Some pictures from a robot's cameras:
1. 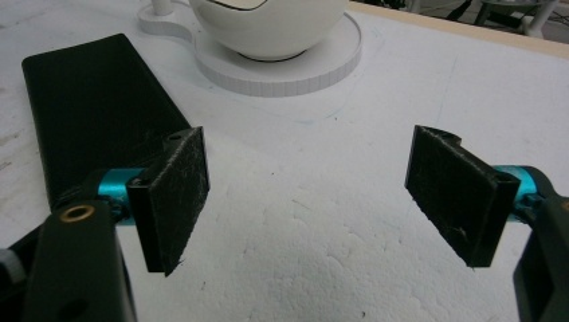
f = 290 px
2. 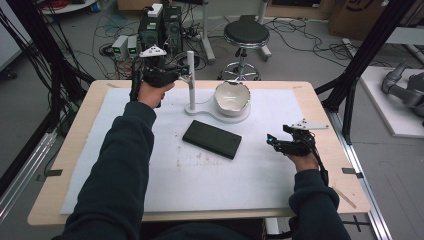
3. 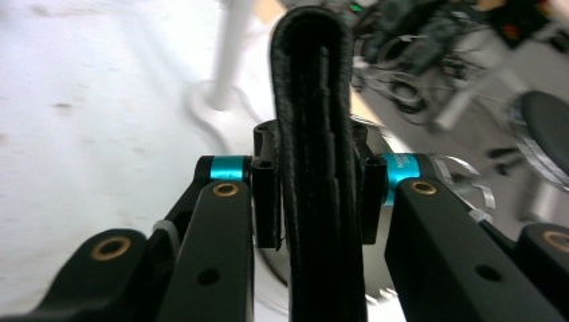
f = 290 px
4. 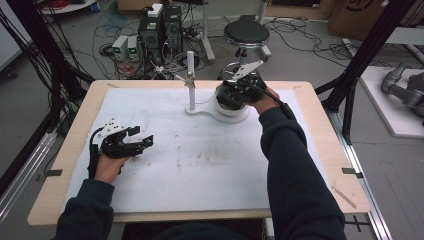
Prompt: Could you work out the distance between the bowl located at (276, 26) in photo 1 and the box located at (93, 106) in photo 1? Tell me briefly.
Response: Around 0.149m.

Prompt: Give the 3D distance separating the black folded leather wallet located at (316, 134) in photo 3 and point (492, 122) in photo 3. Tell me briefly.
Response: approx 1.790m

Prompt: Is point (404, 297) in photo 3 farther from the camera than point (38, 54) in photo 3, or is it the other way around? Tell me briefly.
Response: Farther: point (38, 54) in photo 3

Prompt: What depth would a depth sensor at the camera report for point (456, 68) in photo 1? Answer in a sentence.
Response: It's 0.271m away.

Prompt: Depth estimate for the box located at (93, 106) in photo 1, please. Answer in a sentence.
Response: I'd say 0.218m.

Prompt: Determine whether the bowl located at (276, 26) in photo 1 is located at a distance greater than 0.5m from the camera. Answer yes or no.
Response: No

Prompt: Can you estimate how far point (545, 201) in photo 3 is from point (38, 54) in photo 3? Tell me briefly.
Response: 1.745m

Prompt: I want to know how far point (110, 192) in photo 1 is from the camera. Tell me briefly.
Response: Close to 0.081m.

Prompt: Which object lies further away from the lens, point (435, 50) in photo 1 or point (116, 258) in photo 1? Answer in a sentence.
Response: Point (435, 50) in photo 1 is further away.

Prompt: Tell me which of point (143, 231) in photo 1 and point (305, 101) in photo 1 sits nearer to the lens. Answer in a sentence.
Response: Point (143, 231) in photo 1 is closer to the camera.

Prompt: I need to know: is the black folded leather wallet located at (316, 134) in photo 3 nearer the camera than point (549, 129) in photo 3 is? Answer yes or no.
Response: Yes

